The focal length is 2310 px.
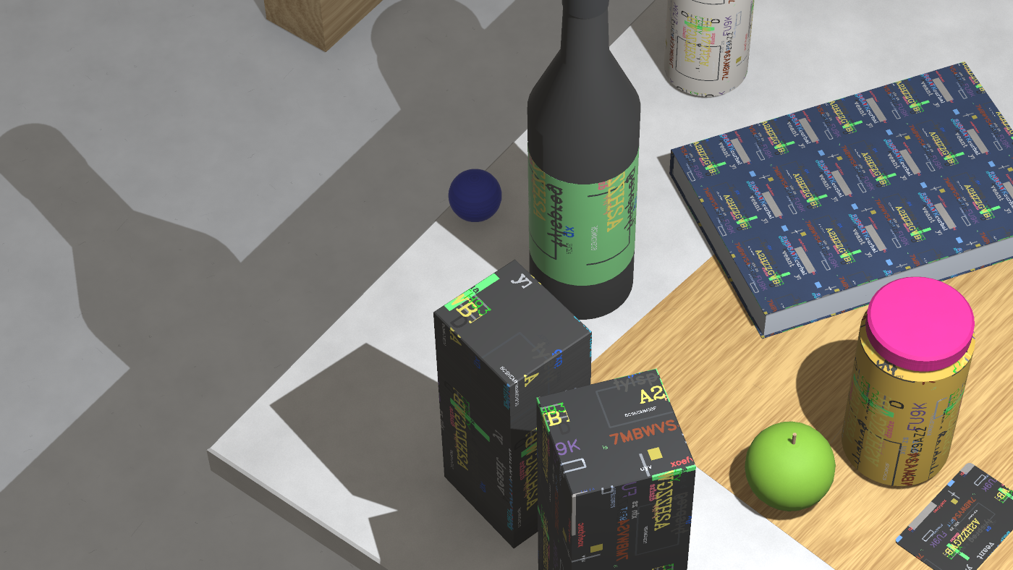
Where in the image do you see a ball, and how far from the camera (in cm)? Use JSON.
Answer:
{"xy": [475, 195], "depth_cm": 169.9}

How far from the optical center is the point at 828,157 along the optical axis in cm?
172.4

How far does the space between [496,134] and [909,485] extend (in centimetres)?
121.7

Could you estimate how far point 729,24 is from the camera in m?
1.737

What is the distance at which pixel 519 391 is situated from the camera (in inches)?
55.82

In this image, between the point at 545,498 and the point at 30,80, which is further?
the point at 30,80

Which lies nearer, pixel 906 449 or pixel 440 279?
pixel 906 449

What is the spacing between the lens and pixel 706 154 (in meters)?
1.728

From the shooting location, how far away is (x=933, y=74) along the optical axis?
1774mm

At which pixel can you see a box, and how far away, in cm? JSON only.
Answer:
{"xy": [500, 388], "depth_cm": 141.8}

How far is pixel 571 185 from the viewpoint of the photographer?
1555mm

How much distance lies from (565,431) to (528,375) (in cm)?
5.8

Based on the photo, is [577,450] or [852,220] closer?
[577,450]

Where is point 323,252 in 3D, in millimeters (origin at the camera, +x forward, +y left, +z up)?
(2613, 206, 36)

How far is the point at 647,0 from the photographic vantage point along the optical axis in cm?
285.2

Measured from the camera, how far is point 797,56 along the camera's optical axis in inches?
72.01

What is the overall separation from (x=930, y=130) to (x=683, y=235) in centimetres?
20.4

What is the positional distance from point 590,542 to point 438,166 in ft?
4.403

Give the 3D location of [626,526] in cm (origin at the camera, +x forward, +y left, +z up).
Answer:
(138.4, -7.2, -14.5)
